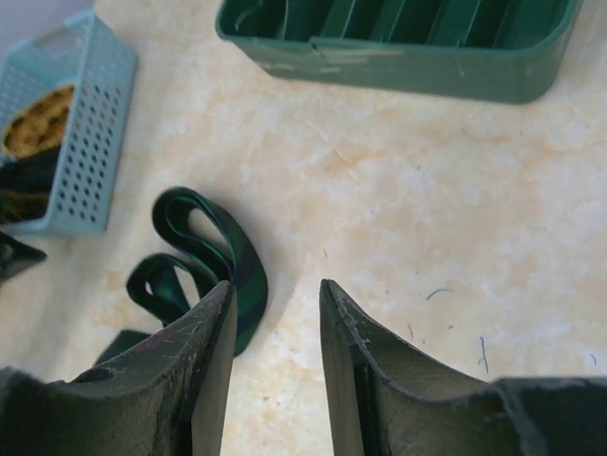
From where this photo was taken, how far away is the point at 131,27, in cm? roughly 65 cm
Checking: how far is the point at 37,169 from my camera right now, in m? roughly 0.54 m
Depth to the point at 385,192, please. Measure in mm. roughly 389 mm
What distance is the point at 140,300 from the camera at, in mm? roughly 451 mm
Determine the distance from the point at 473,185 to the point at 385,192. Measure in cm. roughly 7 cm
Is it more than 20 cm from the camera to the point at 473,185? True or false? true
